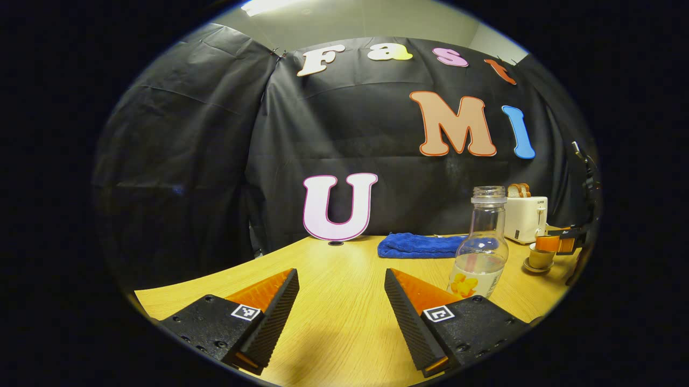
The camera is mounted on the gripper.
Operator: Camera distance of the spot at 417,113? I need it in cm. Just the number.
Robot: 59.0
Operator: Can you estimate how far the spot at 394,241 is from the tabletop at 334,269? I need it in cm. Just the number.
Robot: 19.9
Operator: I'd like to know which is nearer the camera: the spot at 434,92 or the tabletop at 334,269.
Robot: tabletop at 334,269
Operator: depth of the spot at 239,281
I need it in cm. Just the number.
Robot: 26.1
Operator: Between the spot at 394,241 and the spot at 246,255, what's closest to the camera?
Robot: spot at 394,241
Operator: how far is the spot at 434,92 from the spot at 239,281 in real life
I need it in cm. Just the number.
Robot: 95.4
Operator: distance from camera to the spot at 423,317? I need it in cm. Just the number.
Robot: 6.3
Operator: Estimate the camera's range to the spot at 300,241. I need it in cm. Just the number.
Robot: 63.9
